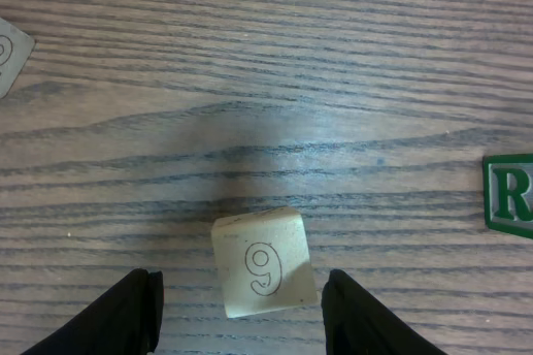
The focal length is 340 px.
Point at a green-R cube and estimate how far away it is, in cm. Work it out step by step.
Location: (521, 175)
Endpoints: (521, 154), (521, 235)
Size in the image = 235 - 154 = 81 px
Physical size ≈ 2.9 cm
Depth = focal length · physical size / size in the image = 340 · 2.9 / 81 = 12.2 cm
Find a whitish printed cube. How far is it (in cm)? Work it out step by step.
Location: (260, 239)
Endpoints: (218, 269), (308, 253)
Size in the image = √((308 - 218)² + (269 - 253)²) = 91 px
Physical size ≈ 3.0 cm
Depth = focal length · physical size / size in the image = 340 · 3.0 / 91 = 11.2 cm
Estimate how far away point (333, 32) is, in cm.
13.8
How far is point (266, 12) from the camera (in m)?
0.140
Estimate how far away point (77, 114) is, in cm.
14.3
